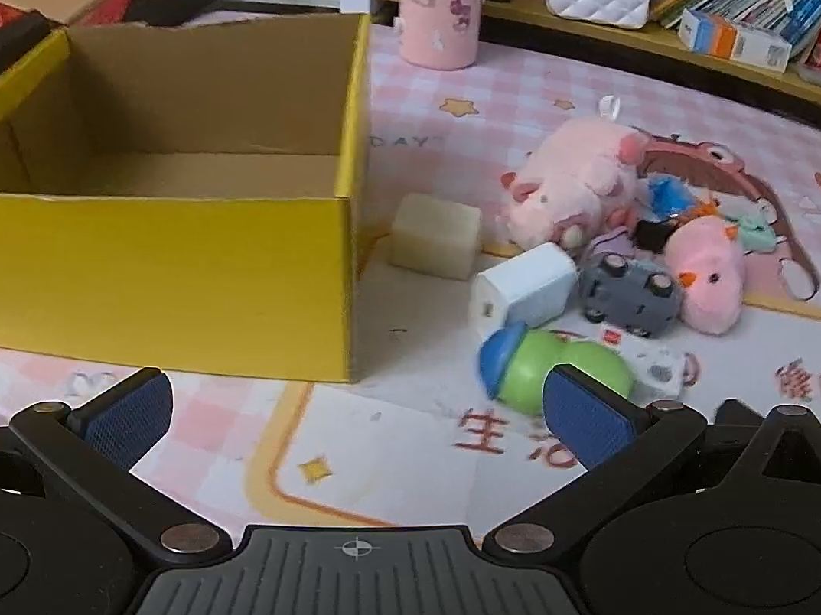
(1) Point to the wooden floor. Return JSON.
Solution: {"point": null}
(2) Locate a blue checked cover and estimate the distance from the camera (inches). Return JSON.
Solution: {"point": null, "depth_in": null}
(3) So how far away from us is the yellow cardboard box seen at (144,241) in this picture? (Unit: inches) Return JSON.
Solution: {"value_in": 8.9}
